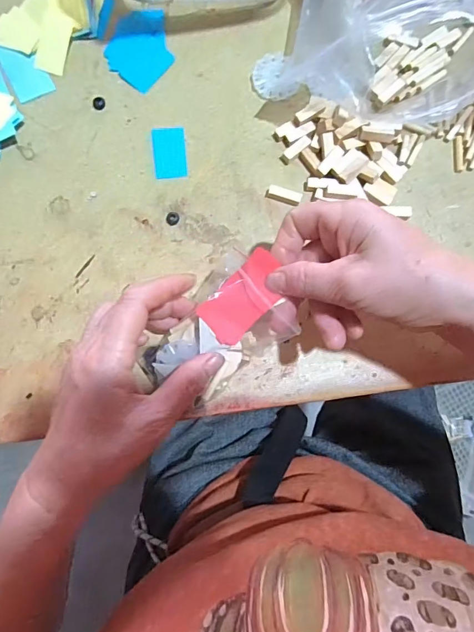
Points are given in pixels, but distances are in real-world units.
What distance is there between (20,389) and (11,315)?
5.7 centimetres

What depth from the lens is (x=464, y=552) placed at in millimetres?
271

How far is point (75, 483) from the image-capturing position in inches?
8.47

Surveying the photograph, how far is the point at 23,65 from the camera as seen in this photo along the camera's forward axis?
1.069 ft

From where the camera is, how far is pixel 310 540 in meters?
0.28

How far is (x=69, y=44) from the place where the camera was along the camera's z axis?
0.33 metres

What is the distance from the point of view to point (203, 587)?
0.24m

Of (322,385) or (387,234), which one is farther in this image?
(322,385)

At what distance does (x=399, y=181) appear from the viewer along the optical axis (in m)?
0.33

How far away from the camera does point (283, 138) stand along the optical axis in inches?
12.79

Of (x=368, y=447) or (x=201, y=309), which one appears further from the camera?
(x=368, y=447)

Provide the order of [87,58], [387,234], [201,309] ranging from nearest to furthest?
[387,234] < [201,309] < [87,58]

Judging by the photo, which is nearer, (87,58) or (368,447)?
(87,58)

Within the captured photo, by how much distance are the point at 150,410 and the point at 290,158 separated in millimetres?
223

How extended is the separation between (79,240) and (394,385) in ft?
0.88

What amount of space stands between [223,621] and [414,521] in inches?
8.50

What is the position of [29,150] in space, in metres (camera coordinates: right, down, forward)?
(-0.166, -0.132, 0.319)

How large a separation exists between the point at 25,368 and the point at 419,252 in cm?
27.3

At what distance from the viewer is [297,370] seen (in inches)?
11.85

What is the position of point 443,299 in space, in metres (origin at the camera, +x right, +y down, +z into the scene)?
(0.106, -0.008, 0.205)

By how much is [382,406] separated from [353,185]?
0.30 m

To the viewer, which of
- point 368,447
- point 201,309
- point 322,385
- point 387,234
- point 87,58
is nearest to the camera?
point 387,234

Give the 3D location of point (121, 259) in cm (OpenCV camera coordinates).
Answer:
(-9.0, -4.4, 30.8)
